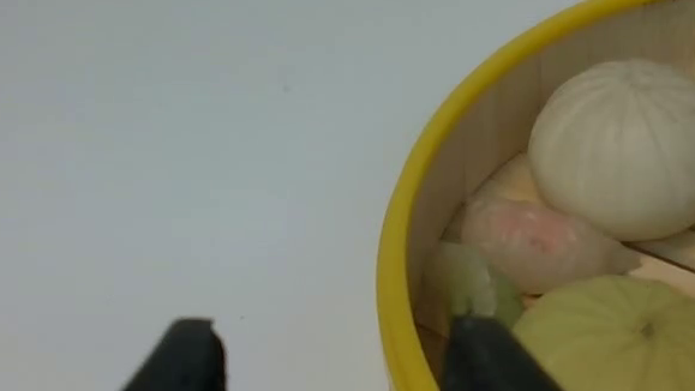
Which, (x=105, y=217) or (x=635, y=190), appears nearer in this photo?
(x=635, y=190)

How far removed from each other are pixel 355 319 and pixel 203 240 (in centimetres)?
5.7

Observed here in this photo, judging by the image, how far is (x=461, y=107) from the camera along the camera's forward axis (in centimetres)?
28.3

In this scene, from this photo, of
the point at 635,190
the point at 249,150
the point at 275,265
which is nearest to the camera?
the point at 635,190

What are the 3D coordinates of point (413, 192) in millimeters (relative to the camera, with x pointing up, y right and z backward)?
(1, 16, -261)

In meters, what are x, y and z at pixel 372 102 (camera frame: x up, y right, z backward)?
(0.032, 0.009, -0.371)

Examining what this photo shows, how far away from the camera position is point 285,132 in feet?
1.191

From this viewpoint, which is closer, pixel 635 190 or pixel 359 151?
pixel 635 190

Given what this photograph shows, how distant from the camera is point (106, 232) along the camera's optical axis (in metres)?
0.336

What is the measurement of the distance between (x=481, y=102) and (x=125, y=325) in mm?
118

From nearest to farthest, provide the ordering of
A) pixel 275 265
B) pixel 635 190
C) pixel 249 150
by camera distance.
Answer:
pixel 635 190 < pixel 275 265 < pixel 249 150

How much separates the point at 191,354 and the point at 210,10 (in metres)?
0.332

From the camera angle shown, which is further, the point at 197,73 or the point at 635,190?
the point at 197,73

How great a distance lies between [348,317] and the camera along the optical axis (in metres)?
0.303

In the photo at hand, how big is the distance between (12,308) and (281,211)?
84mm

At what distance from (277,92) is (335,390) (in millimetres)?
130

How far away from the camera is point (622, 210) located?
28.3cm

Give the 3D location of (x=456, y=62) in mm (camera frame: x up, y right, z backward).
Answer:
(47, 39, -383)

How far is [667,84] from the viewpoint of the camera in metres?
0.290

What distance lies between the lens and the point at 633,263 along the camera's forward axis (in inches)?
11.60

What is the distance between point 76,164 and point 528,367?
27.9 centimetres

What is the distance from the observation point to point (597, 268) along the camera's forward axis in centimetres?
28.3

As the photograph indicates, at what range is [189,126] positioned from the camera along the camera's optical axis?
0.370m
